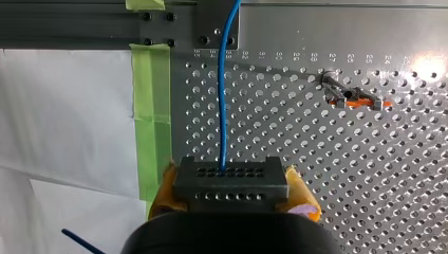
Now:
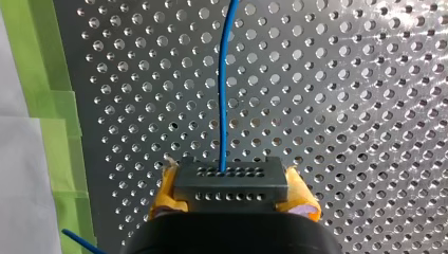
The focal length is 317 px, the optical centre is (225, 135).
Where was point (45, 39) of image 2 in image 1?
[161, 154]
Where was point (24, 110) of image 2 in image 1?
[137, 194]
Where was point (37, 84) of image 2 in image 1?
[149, 180]
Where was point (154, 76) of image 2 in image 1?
hidden
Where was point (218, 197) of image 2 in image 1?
moved
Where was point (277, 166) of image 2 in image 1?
on the gripper
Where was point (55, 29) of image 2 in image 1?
[169, 149]
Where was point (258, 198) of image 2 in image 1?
moved
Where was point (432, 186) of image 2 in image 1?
out of view
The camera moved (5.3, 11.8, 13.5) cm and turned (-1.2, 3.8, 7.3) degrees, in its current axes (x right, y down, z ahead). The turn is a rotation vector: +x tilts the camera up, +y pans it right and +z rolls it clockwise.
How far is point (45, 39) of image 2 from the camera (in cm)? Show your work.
Same point in image 1: (161, 154)
Lens distortion: small
Without the rotation = (161, 154) rotated by (1.2, -3.8, -7.3) degrees = (142, 157)
Disparity in y = 157 - 39 = 118 px
Pixels from centre = 157 - 135 = 22 px
Depth = (focal length * move down - pixels from centre * move ahead) / disparity = (317 * 11.8 - 22 * 13.5) / 118 = (3740.6 - 297) / 118 = 3443.6 / 118 = 29.2 cm
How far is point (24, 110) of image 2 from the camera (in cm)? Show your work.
Same point in image 1: (137, 194)
Lens distortion: small
Without the rotation = (137, 194) rotated by (1.2, -3.8, -7.3) degrees = (122, 200)
Disparity in x = 122 - 24 = 98 px
Pixels from centre = 122 - 225 = -103 px
Depth = (focal length * move right - pixels from centre * move ahead) / disparity = (317 * 5.3 - (-103) * 13.5) / 98 = (1680.1 - (-1390.5)) / 98 = 3070.6 / 98 = 31.3 cm
